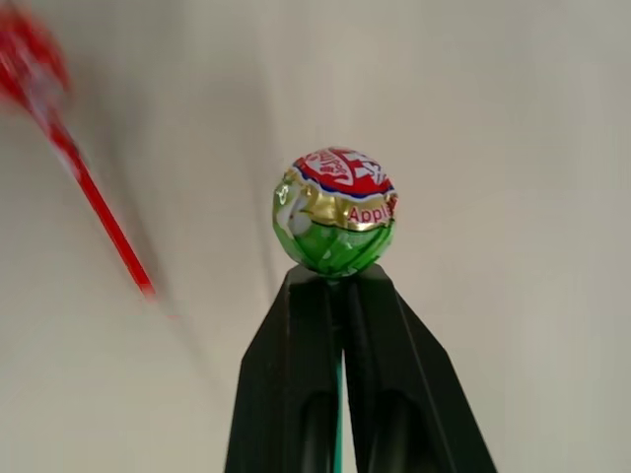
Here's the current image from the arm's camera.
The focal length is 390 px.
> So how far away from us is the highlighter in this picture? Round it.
No highlighter in this image
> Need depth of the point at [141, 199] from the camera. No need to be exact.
136 millimetres
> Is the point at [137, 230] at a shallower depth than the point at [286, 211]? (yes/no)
No
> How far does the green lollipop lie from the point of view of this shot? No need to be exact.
74 millimetres
